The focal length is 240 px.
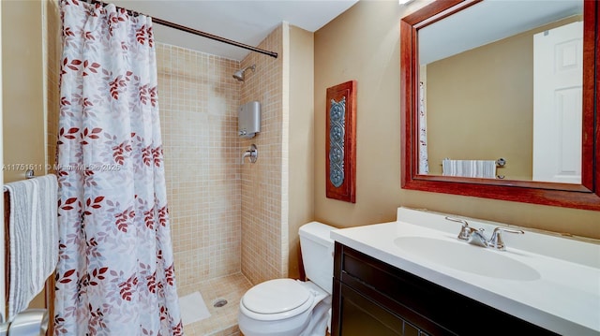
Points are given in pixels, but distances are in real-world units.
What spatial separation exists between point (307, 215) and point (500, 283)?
1.38 m

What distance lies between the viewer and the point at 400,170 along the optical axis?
1348mm

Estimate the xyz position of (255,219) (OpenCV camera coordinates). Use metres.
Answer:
(-0.41, 0.48, 2.19)

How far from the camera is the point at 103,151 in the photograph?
120cm

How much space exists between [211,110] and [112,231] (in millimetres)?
1438

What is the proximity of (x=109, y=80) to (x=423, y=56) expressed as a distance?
5.52ft

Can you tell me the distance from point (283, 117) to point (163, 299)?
4.65 ft

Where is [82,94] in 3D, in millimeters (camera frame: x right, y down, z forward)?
(-1101, -371, 1195)

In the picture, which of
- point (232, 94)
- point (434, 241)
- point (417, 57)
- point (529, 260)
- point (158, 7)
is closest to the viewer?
point (529, 260)

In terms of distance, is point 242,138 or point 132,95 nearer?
point 132,95

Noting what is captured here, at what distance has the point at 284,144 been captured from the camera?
1801mm

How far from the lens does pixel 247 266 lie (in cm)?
236

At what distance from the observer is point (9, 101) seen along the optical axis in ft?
2.56

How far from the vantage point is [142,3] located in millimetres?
1562

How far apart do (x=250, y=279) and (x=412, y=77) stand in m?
2.16

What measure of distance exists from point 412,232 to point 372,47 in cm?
114

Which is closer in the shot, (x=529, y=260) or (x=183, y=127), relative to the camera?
(x=529, y=260)

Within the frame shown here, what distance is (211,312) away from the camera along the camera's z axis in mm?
1860

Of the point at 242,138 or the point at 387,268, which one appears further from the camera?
the point at 242,138

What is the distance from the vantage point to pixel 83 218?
46.8 inches

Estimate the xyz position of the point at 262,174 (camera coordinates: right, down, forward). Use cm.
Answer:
(-33, 6, 207)

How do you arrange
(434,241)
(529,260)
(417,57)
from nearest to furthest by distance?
(529,260) → (434,241) → (417,57)

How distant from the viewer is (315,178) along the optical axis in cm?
197
